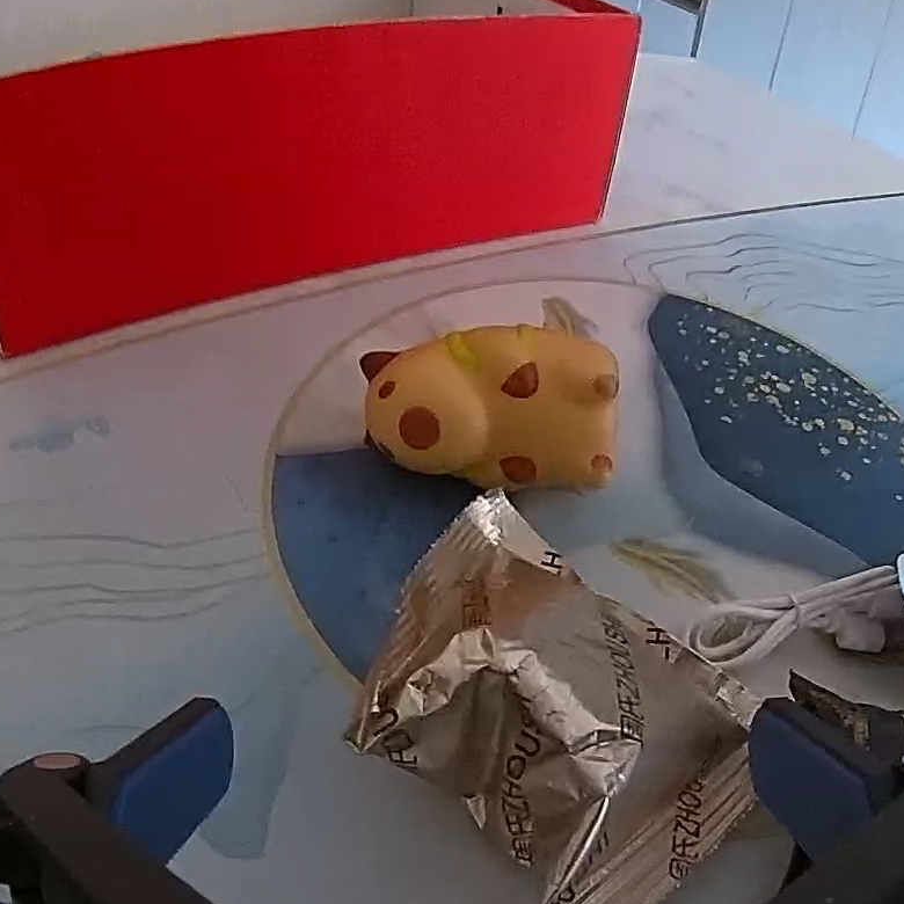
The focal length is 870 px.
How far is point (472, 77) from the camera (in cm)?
30.9
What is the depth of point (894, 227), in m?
0.47
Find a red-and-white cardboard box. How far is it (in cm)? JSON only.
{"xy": [188, 123], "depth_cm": 26.2}
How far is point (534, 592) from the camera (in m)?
0.19
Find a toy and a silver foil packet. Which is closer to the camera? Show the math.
Toy: at (497, 406), depth ≈ 23.9 cm
Silver foil packet: at (588, 741), depth ≈ 16.1 cm
Compare the depths: 16.1 < 23.9
Closer: silver foil packet
